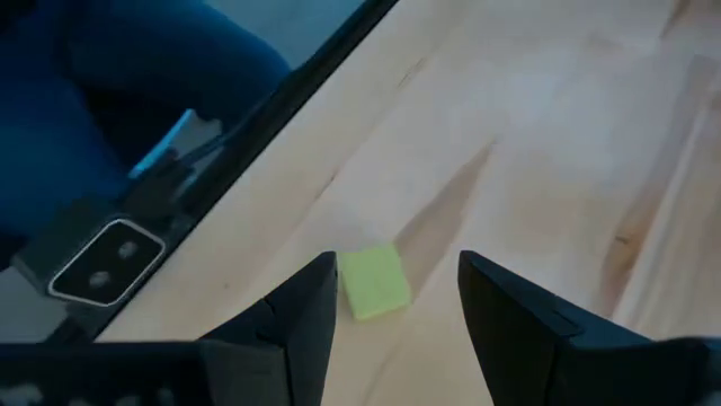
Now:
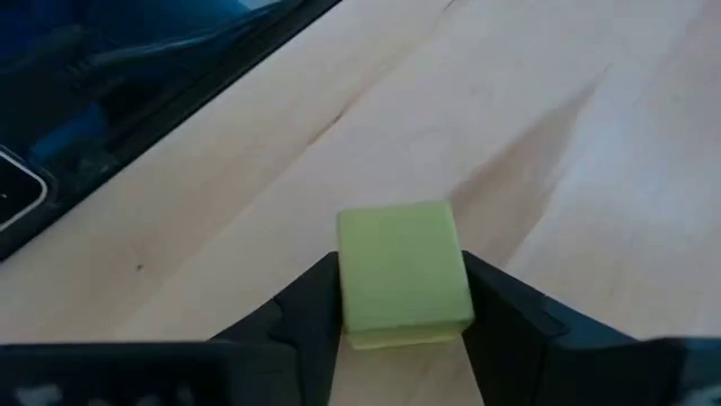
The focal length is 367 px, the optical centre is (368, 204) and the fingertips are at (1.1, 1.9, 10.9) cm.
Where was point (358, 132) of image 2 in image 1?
[347, 187]
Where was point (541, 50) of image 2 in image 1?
[461, 117]
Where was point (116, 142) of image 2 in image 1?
[191, 207]
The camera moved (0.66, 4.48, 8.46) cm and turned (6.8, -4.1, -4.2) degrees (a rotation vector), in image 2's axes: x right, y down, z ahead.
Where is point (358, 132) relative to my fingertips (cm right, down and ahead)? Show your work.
Same point in image 1: (347, 187)
Lens distortion: small
Without the rotation = (347, 187) rotated by (-6.8, 4.1, 4.2) degrees = (373, 230)
Parallax in y = 230 - 132 = 98 px
Pixels from centre = 230 - 204 = 26 px
Depth = (focal length * move down - pixels from centre * move ahead) / parallax = (367 * 4.48 - 26 * 8.46) / 98 = (1644.16 - 219.96) / 98 = 1424.2 / 98 = 14.5 cm
Right of the camera = (x - centre x) * depth / focal length = (358 - 368) * 14.5 / 367 = -0.4 cm
Down from the camera = (y - centre y) * depth / focal length = (132 - 204) * 14.5 / 367 = -2.8 cm
Offset = (right, down, depth) - fingertips = (-0.4, -2.8, 14.5) - (1.1, 1.9, 10.9) = (-1.5, -4.7, 3.6) cm
Is that point where the fingertips would close? no
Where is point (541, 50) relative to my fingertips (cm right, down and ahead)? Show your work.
Same point in image 1: (461, 117)
Lens distortion: small
Without the rotation = (461, 117) rotated by (-6.8, 4.1, 4.2) degrees = (492, 169)
Parallax in y = 169 - 50 = 119 px
Pixels from centre = 169 - 204 = -35 px
Depth = (focal length * move down - pixels from centre * move ahead) / parallax = (367 * 4.48 - (-35) * 8.46) / 119 = (1644.16 - (-296.1)) / 119 = 1940.26 / 119 = 16.3 cm
Right of the camera = (x - centre x) * depth / focal length = (541 - 368) * 16.3 / 367 = 7.7 cm
Down from the camera = (y - centre y) * depth / focal length = (50 - 204) * 16.3 / 367 = -6.8 cm
Offset = (right, down, depth) - fingertips = (7.7, -6.8, 16.3) - (1.1, 1.9, 10.9) = (6.6, -8.7, 5.4) cm
Is that point where the fingertips would close? no
